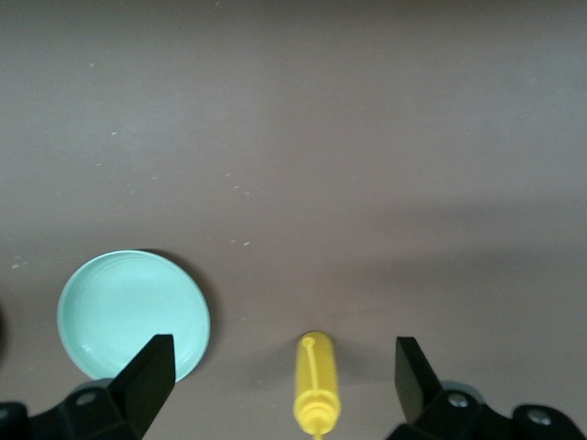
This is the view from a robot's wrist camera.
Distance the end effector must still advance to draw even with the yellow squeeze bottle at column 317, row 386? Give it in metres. 0.211
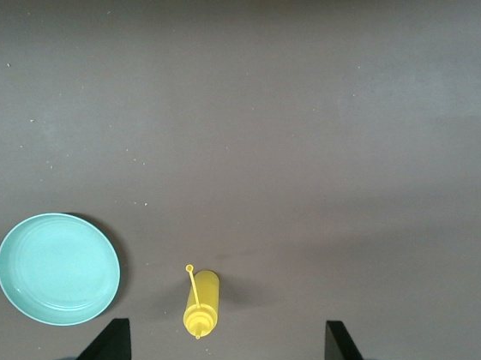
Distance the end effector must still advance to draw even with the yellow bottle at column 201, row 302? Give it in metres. 0.295
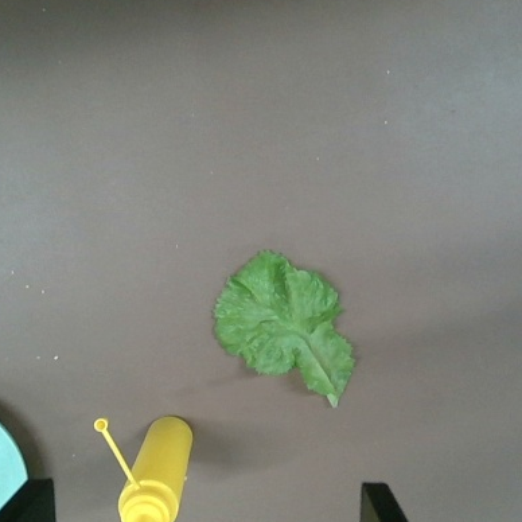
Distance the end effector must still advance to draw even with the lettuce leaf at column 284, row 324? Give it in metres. 0.352
